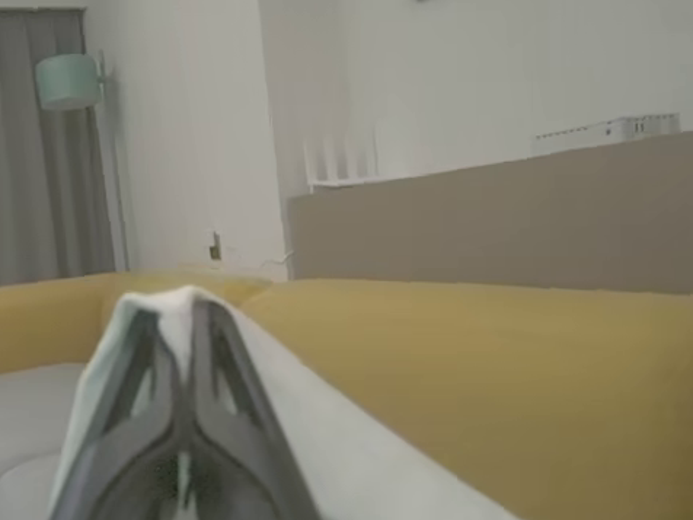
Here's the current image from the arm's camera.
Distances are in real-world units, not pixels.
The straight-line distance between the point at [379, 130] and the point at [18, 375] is 1.56 m.
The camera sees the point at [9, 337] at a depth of 2.59 m.
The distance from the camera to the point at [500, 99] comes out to 1.74 m.
